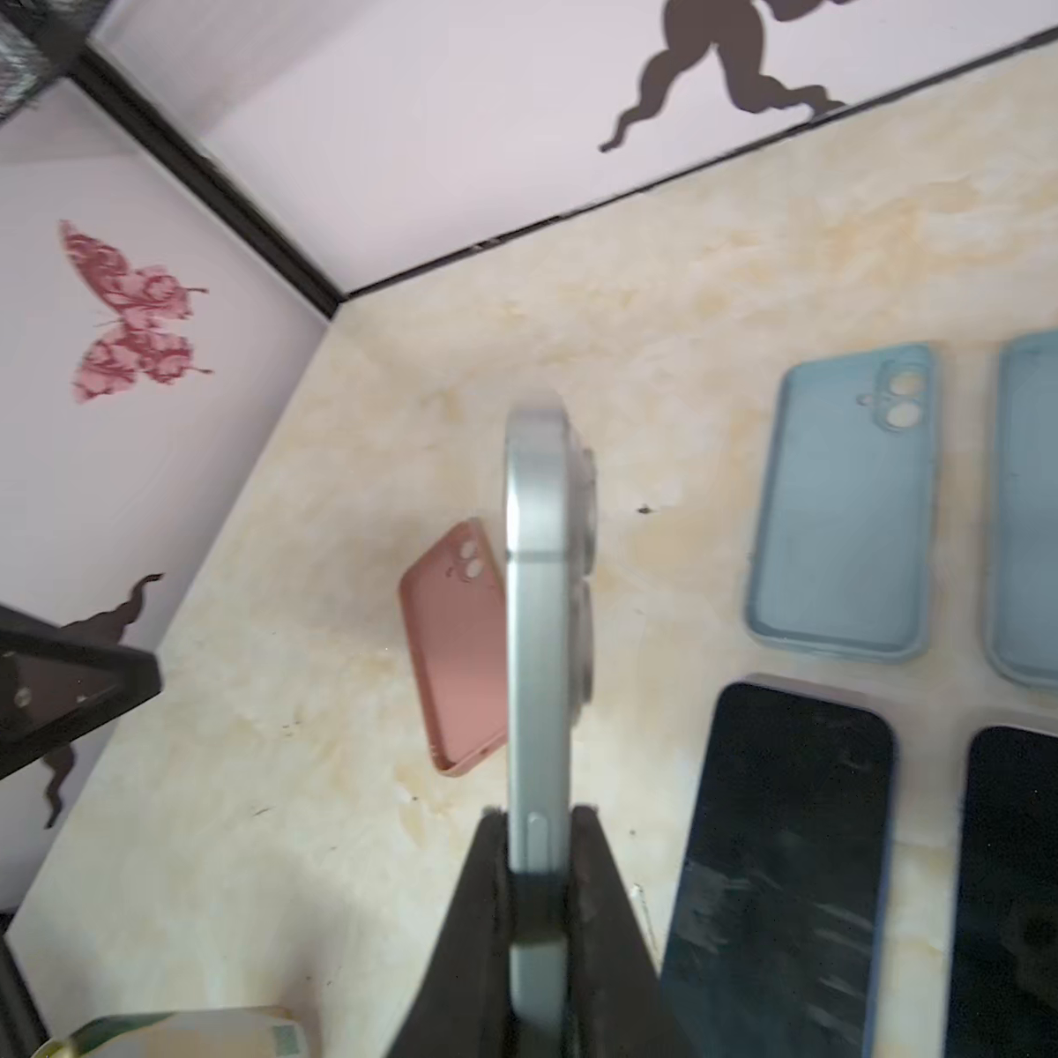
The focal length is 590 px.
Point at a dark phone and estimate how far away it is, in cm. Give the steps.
Pixel: (782, 879)
Edges: (684, 866), (884, 884)
Size in the image = √((884 - 684)² + (884 - 866)²) = 201 px
True size ≈ 7.3 cm
Distance from the camera = focal length × true size / size in the image = 590 × 7.3 / 201 = 21.4 cm
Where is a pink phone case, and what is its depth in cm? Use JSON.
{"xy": [452, 582], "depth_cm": 42.2}
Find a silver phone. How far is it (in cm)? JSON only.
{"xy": [547, 460], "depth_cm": 6.9}
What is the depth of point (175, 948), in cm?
40.5
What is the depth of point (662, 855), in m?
0.259
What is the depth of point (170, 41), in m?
0.598
